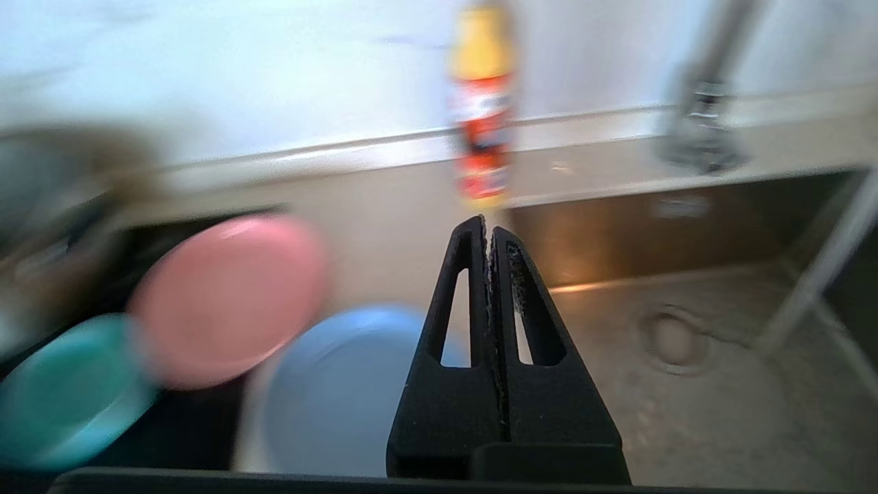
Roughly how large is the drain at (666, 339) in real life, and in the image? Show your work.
Real size ≈ 10.3 cm
Edge pixels: (636, 339), (710, 339)
Apparent size = 710 - 636 = 74 px
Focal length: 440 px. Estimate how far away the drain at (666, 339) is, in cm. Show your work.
Depth = focal length × real size / apparent size = 440 × 10.3 / 74 = 61.2 cm
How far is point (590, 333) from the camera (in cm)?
66.7
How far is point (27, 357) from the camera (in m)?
0.475
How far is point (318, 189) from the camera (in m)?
0.622
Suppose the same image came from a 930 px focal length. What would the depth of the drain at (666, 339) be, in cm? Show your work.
Depth = focal length × real size / apparent size = 930 × 10.3 / 74 = 129.4 cm
